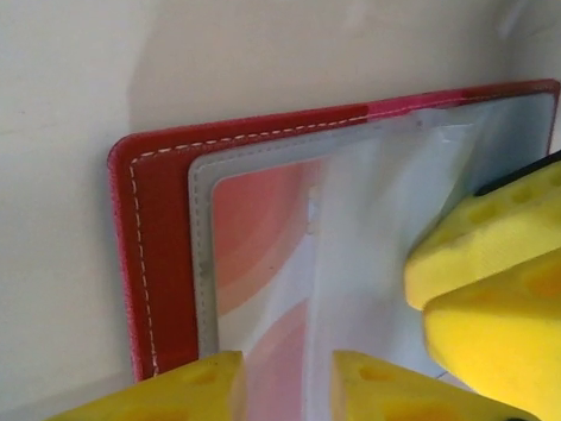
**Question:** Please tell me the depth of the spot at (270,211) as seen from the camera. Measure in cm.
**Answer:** 10.0 centimetres from the camera.

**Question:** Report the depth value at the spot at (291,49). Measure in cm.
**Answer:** Roughly 9.3 centimetres from the viewpoint.

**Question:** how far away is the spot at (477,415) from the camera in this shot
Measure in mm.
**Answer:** About 66 millimetres.

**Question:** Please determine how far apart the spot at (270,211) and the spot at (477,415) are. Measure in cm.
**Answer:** Somewhere around 5.4 centimetres.

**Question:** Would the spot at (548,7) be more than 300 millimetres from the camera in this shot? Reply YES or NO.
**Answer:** NO.

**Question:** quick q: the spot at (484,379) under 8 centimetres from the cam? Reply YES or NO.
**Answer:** NO.

